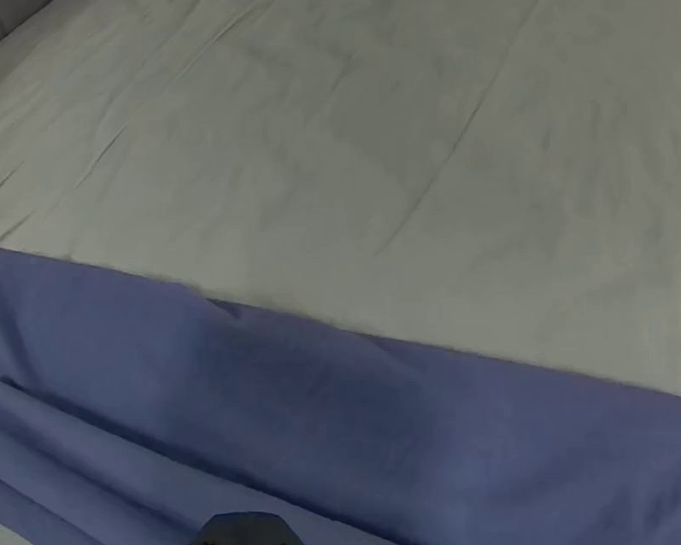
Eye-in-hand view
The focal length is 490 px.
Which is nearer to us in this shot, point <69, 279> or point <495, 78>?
Point <69, 279>
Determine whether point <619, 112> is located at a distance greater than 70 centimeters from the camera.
No
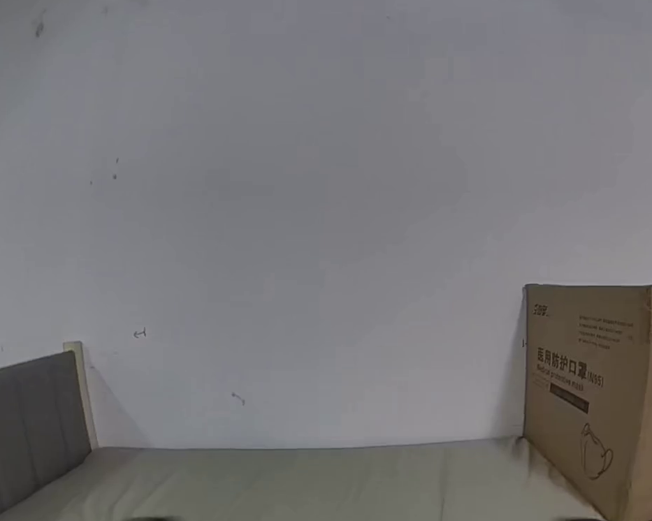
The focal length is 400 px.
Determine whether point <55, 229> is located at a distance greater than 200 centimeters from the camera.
No
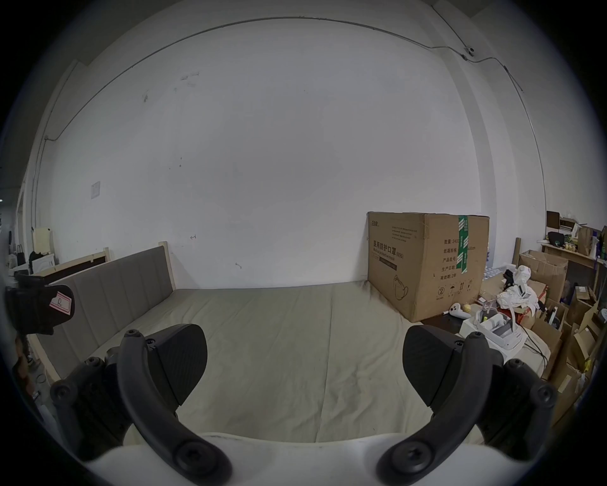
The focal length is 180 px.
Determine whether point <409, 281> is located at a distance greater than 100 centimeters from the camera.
No
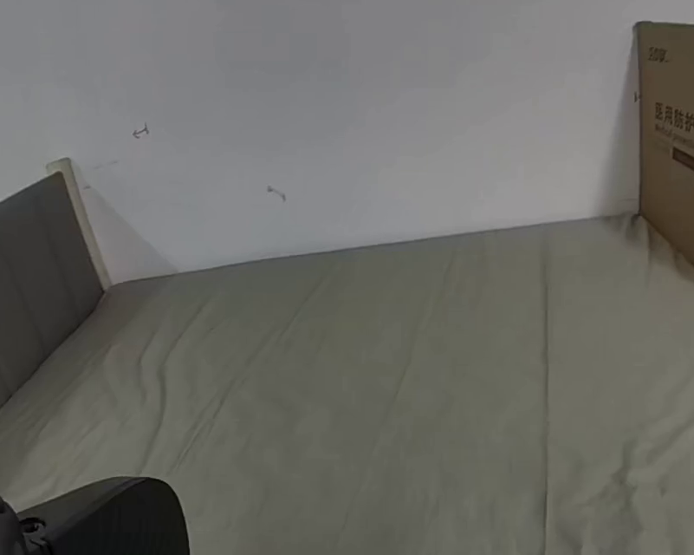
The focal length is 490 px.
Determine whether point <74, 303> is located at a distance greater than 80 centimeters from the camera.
Yes
